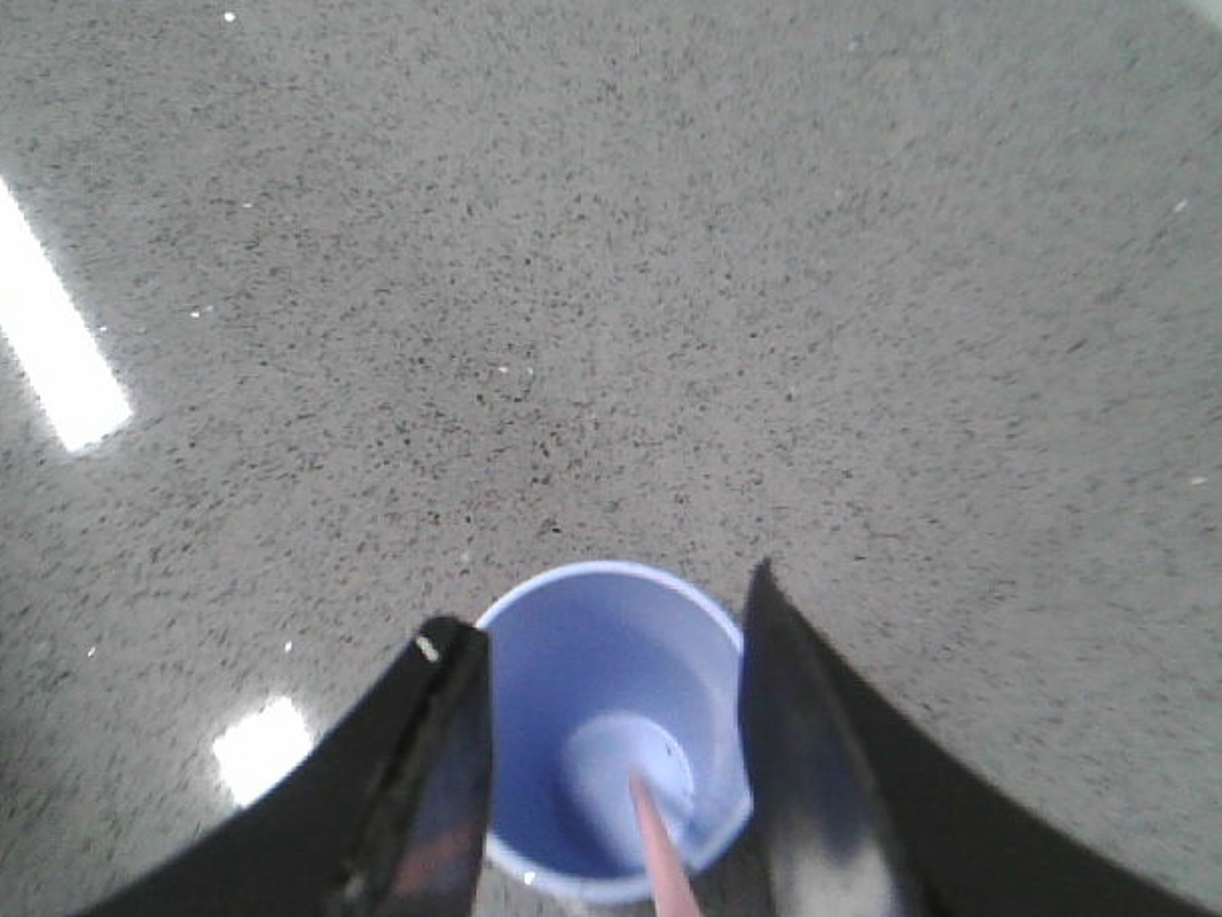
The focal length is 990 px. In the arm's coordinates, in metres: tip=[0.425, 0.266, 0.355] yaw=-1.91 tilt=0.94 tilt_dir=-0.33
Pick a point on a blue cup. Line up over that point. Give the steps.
Blue cup: pixel (618, 656)
Where the gripper would land: (628, 864)
Offset right in the picture ≈ -0.002 m
Offset up in the picture ≈ 0.064 m
Picture right, in the arm's axes = (cos(yaw), sin(yaw)) = (cos(-1.91), sin(-1.91)) = (-0.333, -0.943)
Picture up, in the arm's axes = (-sin(yaw), cos(yaw)) = (0.943, -0.333)
Move = offset right × picture right + offset up × picture up = -0.002 × (-0.333, -0.943) + 0.064 × (0.943, -0.333) = (0.061, -0.019) m
Target = tip + move = (0.425, 0.266) + (0.061, -0.019) = (0.486, 0.247) m
Length of the move = √(0.061² + (-0.019)²) = 0.064 m
Lined up already (within 0.02 m)? 0.064 ≥ 0.02, so no
